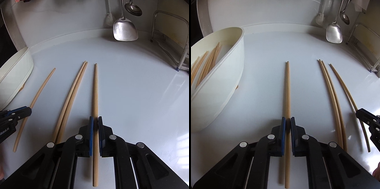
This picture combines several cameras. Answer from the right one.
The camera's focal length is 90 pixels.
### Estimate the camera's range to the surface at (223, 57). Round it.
8 centimeters.

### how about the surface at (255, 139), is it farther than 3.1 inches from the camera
yes

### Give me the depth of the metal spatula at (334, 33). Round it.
25 centimeters.

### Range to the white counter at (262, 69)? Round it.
18 centimeters or so.

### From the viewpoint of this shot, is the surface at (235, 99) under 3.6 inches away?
no

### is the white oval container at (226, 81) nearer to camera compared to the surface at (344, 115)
yes

